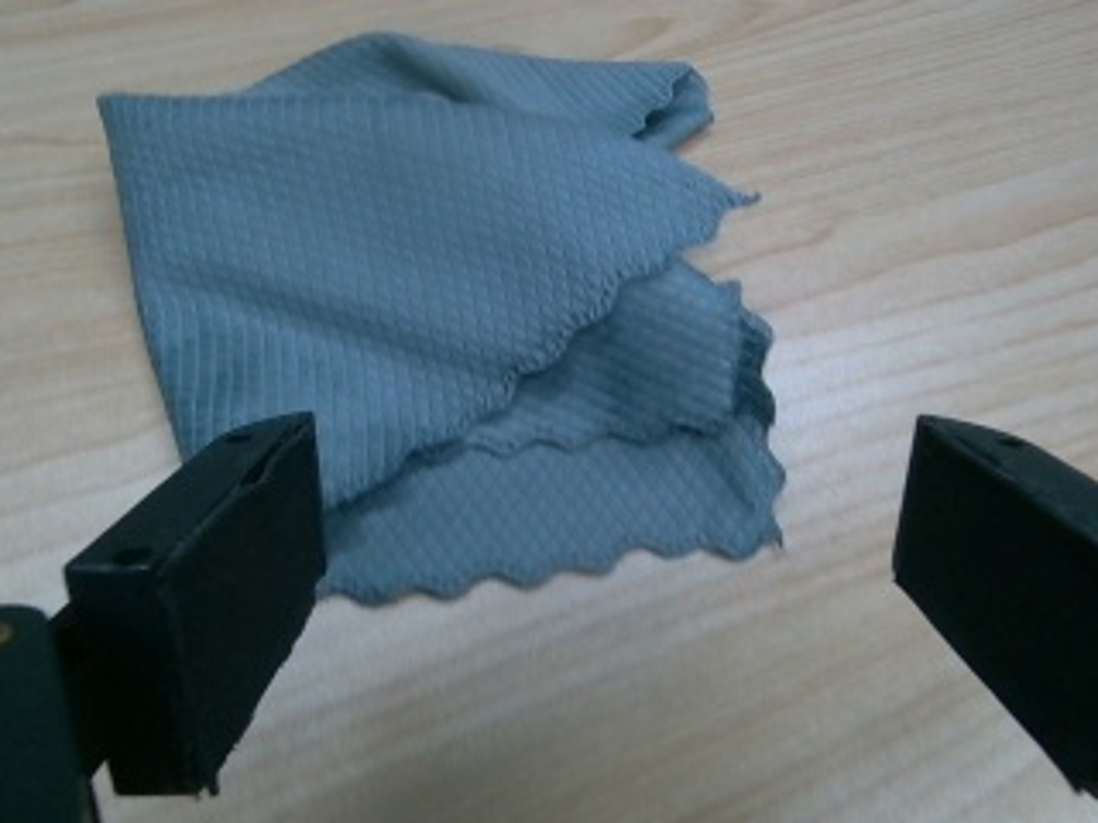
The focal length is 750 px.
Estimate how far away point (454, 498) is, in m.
0.14
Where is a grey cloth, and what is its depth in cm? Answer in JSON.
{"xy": [420, 214], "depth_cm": 15.6}
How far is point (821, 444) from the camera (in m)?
0.15
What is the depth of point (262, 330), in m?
0.15
